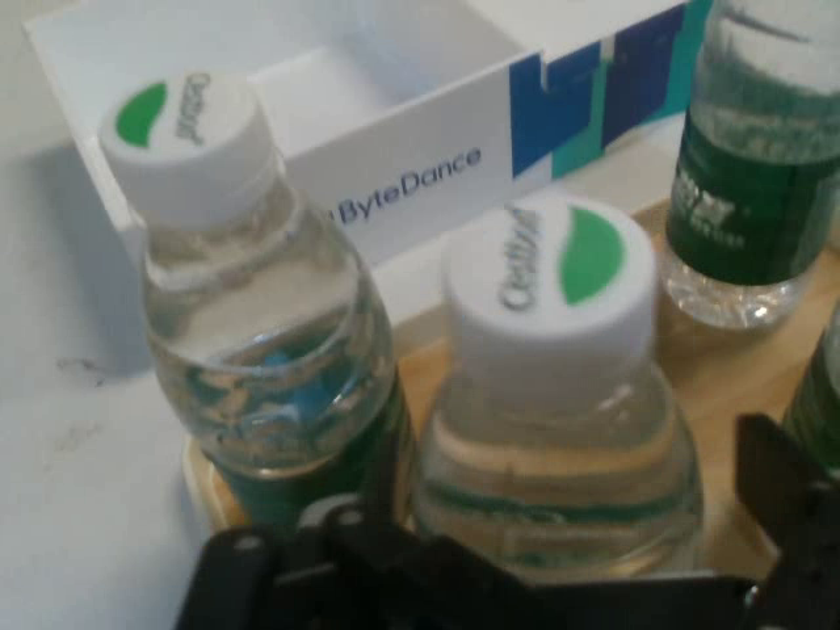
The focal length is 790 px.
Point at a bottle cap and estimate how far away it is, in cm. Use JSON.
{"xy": [188, 147], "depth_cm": 15.1}
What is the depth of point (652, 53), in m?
0.389
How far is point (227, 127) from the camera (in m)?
0.154
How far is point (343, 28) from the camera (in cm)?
51.8
